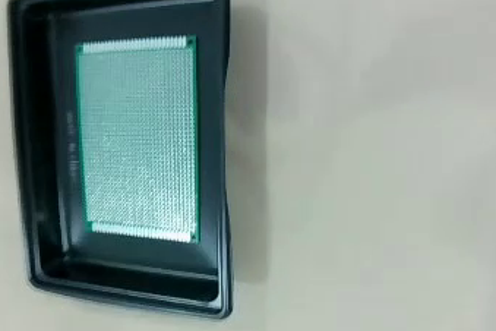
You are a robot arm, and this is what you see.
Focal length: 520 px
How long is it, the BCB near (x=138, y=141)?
Best guess, 12.1 cm.
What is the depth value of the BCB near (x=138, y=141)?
It's roughly 31.0 cm from the lens.
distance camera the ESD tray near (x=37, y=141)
The depth is 31.5 cm.
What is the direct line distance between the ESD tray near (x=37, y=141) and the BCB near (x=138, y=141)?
Somewhere around 6.5 cm.
